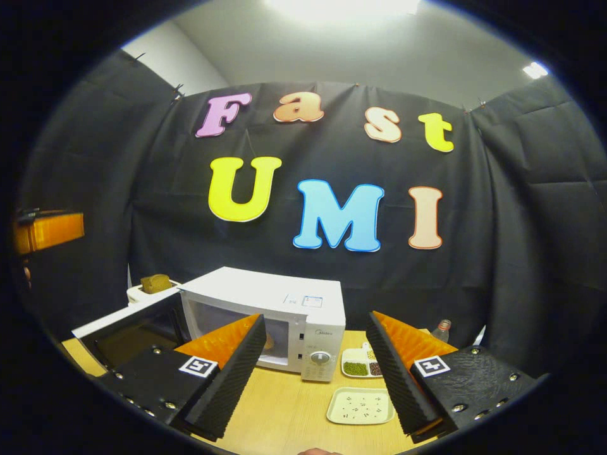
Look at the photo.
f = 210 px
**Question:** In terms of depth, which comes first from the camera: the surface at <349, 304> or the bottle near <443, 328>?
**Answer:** bottle near <443, 328>

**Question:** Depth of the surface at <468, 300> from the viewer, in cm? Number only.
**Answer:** 62.5

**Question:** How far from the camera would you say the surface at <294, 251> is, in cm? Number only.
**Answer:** 77.1

